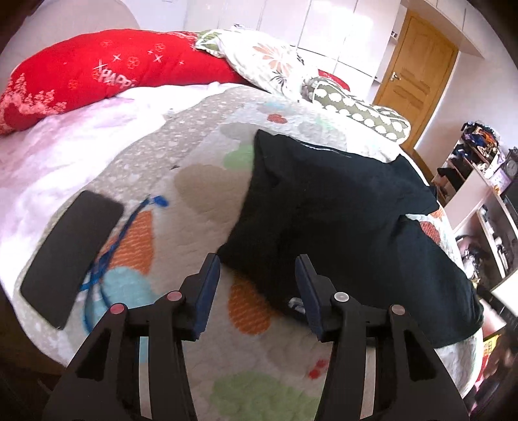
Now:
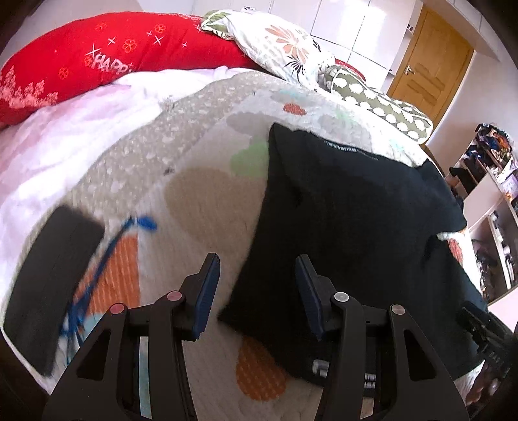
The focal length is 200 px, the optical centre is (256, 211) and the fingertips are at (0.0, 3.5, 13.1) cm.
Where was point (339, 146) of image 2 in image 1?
[315, 147]
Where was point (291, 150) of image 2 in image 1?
[273, 151]
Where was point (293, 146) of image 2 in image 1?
[275, 147]
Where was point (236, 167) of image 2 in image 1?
[228, 163]
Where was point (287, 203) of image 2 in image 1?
[267, 187]
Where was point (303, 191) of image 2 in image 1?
[283, 179]
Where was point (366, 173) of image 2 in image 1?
[340, 167]
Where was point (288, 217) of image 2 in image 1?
[268, 196]
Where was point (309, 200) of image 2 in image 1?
[288, 186]
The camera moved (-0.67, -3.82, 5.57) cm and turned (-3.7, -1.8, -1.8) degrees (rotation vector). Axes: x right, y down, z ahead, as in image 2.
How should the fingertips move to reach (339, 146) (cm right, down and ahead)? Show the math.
Match in image 1: (315, 147)
Lens distortion: too large to triangulate
Estimated depth ≈ 30.1 cm
Right of the camera ≈ 13.9 cm
Down from the camera ≈ -10.8 cm
From the fingertips = (right, down, depth) - fingertips = (13.9, -10.8, 30.1) - (0.0, 3.5, 13.1) = (13.9, -14.3, 17.0) cm
Would the fingertips close on that exact spot? no
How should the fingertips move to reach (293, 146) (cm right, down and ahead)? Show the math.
Match in image 1: (275, 147)
Lens distortion: small
Without the rotation = (275, 147) rotated by (3.7, 1.8, 1.8) degrees = (284, 133)
Parallax in y = 133 - 146 = -13 px
Pixels from centre = 133 - 211 = -78 px
Depth = (focal length * move down - pixels from centre * move ahead) / parallax = (200 * (-3.82) - (-78) * 5.57) / (-13) = (-764 - (-434.46)) / (-13) = -329.54 / (-13) = 25.3 cm
Right of the camera ≈ 5.0 cm
Down from the camera ≈ -8.7 cm
From the fingertips = (right, down, depth) - fingertips = (5.0, -8.7, 25.3) - (0.0, 3.5, 13.1) = (5.0, -12.2, 12.2) cm
Would the fingertips close on that exact spot? no
